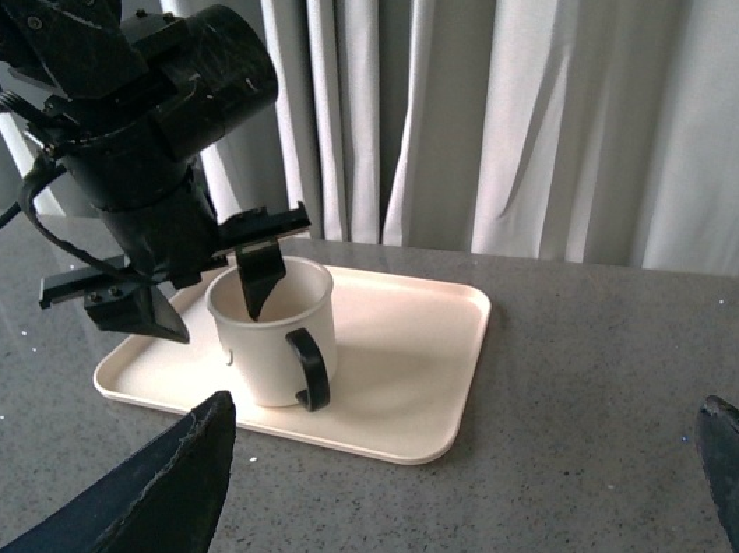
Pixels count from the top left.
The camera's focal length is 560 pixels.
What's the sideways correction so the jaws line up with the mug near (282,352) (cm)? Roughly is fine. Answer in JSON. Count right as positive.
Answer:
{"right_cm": -11}
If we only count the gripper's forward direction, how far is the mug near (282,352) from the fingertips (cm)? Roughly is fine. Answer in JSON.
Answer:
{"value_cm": 24}
